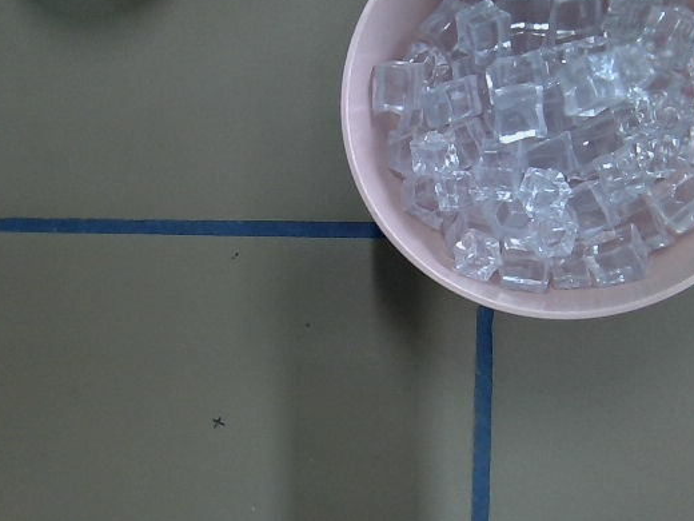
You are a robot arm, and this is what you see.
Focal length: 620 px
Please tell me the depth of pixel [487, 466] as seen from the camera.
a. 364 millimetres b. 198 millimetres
a
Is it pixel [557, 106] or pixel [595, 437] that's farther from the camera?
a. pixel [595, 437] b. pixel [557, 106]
a
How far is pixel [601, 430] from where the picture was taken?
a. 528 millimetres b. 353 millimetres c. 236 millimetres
b
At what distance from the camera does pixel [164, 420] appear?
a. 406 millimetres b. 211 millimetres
a
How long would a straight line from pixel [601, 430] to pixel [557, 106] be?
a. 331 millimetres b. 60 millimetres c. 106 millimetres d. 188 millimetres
d
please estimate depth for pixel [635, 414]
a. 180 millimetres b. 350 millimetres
b
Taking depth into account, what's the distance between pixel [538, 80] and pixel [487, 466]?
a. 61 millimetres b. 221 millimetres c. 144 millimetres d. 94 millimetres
b
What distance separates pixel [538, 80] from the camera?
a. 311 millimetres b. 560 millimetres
a
